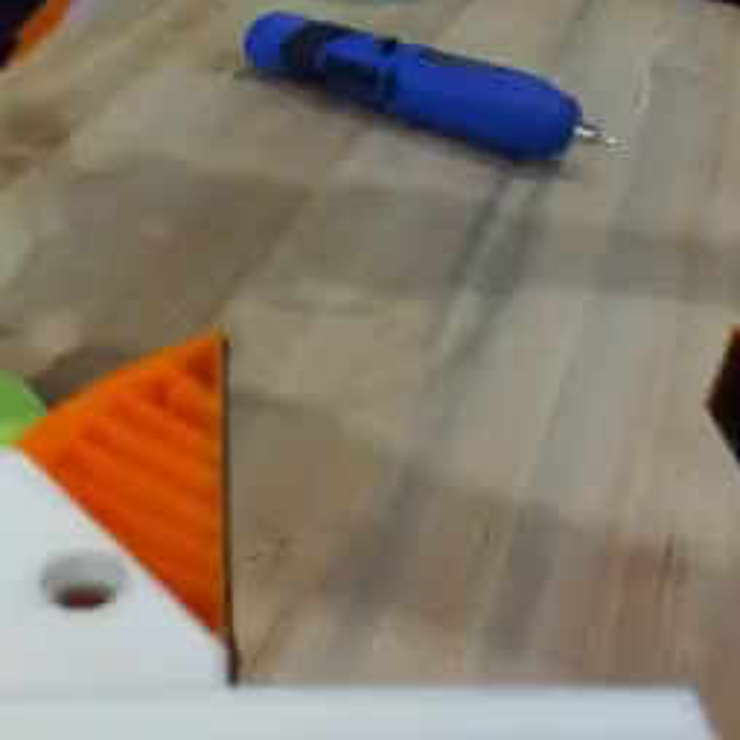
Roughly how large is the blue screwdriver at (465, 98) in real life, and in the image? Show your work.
Physical span: about 22.2 cm
Opposite edges: (252, 27), (597, 142)
Span in pixels = sqrt((597 - 252)^2 + (142 - 27)^2) = 364 px
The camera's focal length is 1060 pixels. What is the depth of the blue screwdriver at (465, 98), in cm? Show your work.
Distance from the camera = focal length * physical span / span in pixels = 1060 * 22.2 / 364 = 64.6 cm
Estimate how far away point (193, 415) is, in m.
0.171
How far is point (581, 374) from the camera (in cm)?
46.2
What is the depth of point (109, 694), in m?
0.110
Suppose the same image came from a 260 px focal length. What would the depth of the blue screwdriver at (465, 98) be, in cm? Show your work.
Distance from the camera = focal length * physical span / span in pixels = 260 * 22.2 / 364 = 15.9 cm
